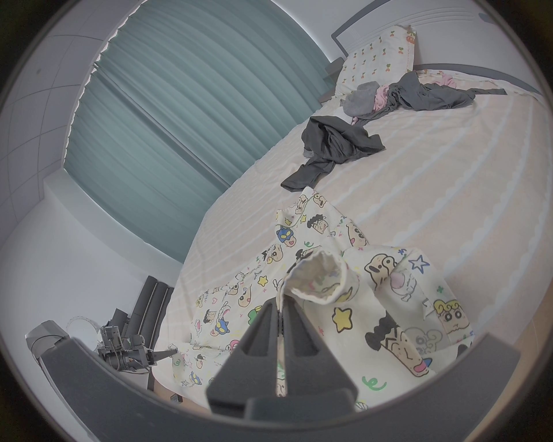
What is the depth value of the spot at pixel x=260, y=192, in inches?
26.8 in from the camera.
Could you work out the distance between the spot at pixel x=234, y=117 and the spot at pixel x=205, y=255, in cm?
127.7 cm or so.
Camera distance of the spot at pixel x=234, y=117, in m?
The spot at pixel x=234, y=117 sits about 1.222 m away.
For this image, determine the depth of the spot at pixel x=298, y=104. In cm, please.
Approximately 122.4 cm.
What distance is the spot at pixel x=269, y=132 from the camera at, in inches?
I'd say 53.2 in.
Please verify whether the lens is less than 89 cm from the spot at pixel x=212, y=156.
No.
